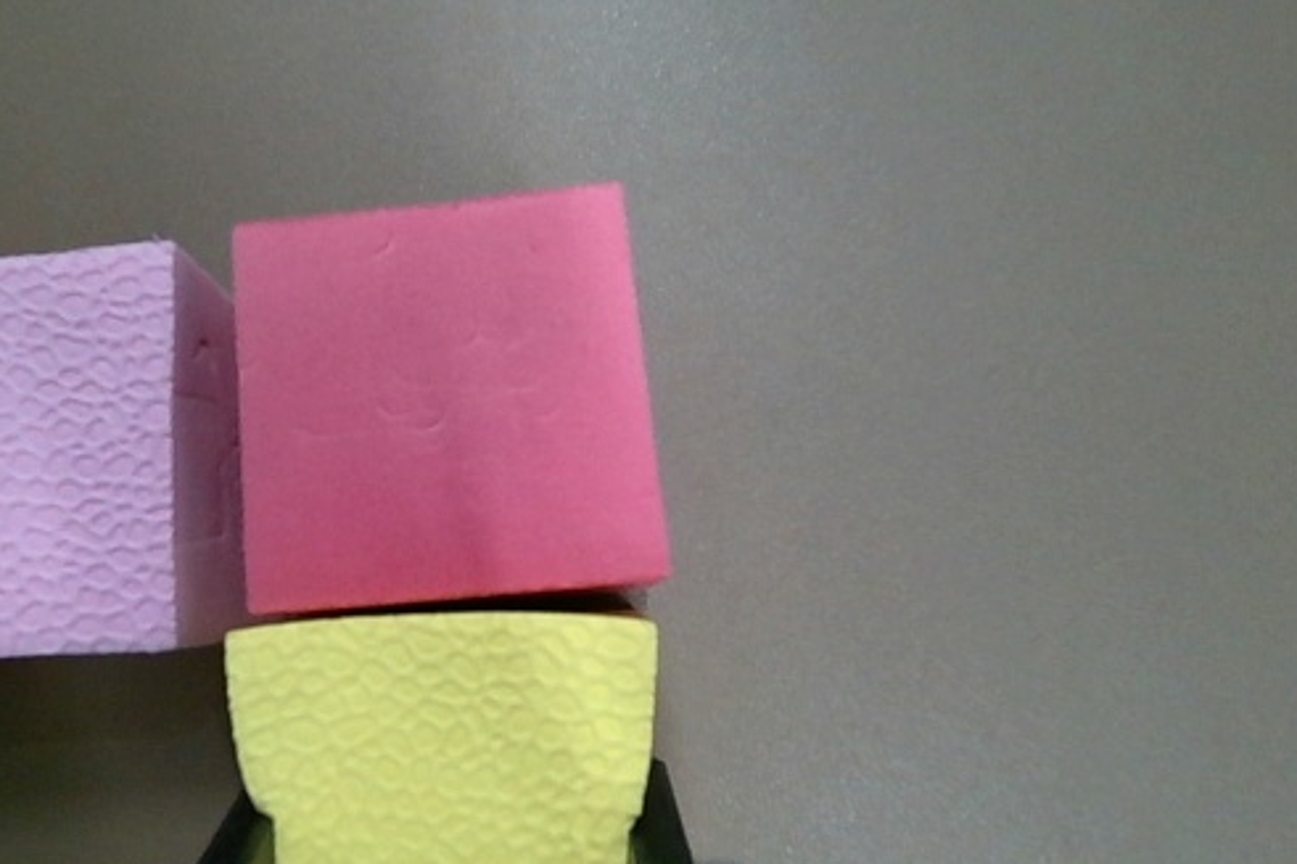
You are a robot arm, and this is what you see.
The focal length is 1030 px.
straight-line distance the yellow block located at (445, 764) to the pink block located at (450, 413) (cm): 5
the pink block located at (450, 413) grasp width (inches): 2
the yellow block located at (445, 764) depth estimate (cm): 13
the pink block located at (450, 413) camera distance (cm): 14
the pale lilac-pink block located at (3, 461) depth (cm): 14
